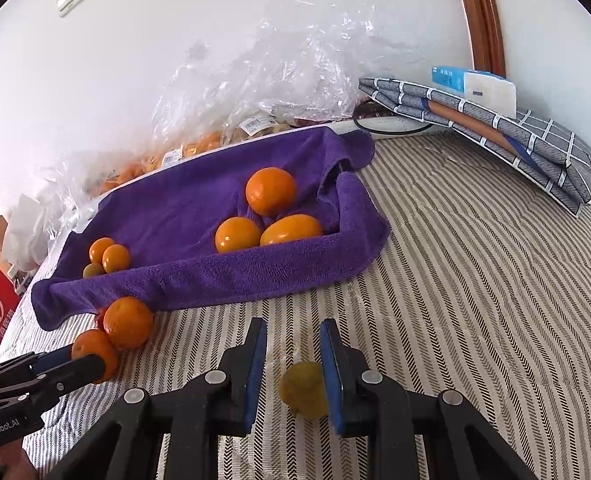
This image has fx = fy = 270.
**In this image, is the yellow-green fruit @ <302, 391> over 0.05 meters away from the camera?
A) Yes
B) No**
A

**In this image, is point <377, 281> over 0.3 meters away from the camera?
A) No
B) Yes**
A

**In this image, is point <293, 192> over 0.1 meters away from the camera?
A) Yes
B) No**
A

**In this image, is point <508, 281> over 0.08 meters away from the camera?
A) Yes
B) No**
A

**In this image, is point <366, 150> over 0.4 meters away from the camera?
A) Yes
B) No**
B

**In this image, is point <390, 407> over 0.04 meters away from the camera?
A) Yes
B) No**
A

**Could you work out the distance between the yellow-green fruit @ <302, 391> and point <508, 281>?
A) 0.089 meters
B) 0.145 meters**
B

